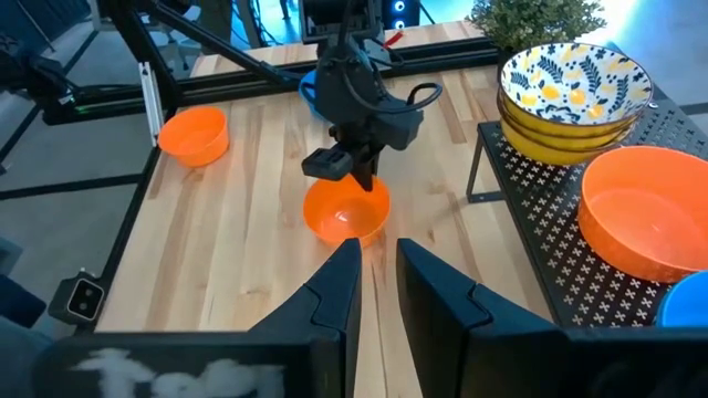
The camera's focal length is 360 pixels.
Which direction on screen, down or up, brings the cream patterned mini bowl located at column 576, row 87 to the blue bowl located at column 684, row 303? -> down
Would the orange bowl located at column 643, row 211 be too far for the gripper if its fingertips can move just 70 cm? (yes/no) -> no
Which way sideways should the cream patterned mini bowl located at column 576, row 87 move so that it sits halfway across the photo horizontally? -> left
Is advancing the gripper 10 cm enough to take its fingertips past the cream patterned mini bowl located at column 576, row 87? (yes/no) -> no
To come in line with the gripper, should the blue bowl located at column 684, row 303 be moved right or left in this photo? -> left
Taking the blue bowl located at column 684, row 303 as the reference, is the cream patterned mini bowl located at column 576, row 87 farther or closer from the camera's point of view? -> farther
